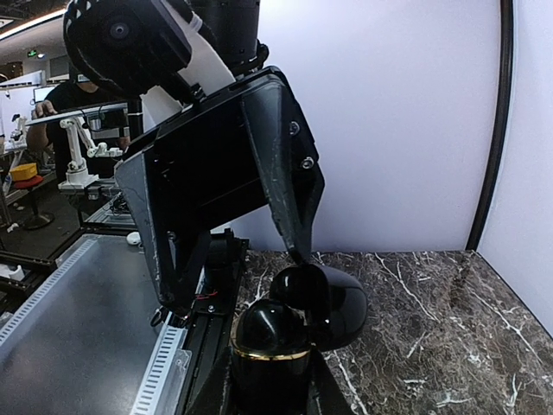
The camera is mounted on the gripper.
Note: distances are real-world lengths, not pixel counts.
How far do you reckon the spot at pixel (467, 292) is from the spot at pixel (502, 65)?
I'd say 0.646m.
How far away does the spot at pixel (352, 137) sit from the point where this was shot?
It's about 0.720m away.
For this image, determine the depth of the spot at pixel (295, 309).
Approximately 0.096m.
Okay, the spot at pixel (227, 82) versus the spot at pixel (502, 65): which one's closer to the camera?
The closer one is the spot at pixel (227, 82).
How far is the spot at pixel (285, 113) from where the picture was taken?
It's roughly 0.121m from the lens.
